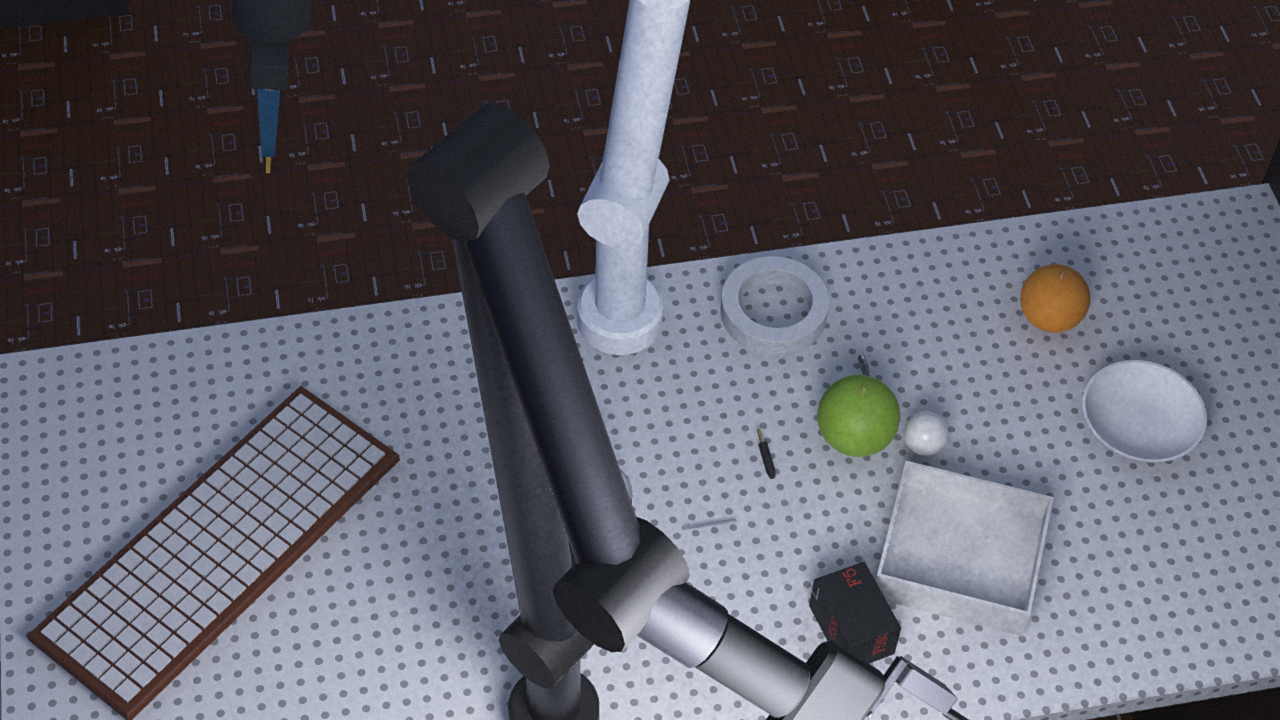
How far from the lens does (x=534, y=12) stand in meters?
3.71

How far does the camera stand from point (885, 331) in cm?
213.7

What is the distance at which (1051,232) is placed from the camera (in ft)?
7.29

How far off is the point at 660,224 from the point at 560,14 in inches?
20.12

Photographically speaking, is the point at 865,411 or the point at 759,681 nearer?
the point at 759,681

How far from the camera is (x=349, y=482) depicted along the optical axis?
6.537ft

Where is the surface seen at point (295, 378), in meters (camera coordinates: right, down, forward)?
(-0.343, 0.018, 2.083)

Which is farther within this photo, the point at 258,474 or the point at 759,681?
the point at 258,474

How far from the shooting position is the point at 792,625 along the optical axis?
1.93 meters

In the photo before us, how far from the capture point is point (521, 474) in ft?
5.02

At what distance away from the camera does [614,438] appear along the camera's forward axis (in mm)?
2051

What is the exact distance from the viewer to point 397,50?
3651 millimetres

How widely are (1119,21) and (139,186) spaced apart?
5.705ft

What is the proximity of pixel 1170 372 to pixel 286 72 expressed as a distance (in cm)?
91.3

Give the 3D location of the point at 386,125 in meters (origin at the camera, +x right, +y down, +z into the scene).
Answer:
(-0.430, -0.398, 3.547)

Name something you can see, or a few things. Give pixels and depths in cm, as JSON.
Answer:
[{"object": "ball", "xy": [926, 433], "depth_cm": 201.7}, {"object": "keyboard", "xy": [212, 552], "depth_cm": 194.3}]

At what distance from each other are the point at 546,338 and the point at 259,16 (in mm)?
727

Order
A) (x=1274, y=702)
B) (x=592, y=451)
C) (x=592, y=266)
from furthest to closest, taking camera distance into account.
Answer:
(x=592, y=266) > (x=1274, y=702) > (x=592, y=451)
